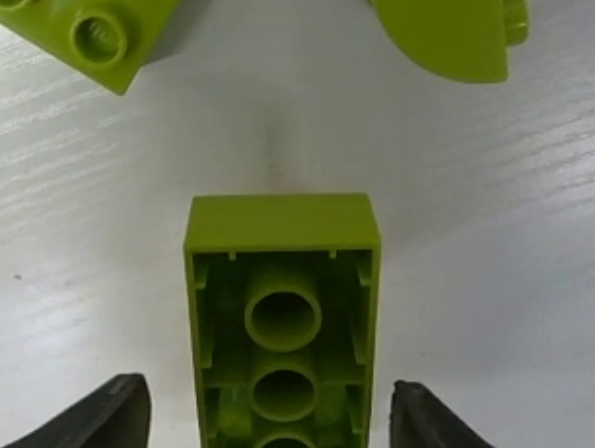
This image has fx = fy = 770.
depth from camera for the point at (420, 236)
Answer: approx. 17.0 cm
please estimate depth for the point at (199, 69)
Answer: approx. 15.2 cm
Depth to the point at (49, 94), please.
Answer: approx. 15.2 cm
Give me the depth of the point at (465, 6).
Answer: approx. 11.8 cm
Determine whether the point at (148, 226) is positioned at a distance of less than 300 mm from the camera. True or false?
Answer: true
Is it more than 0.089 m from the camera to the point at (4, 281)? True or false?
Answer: true
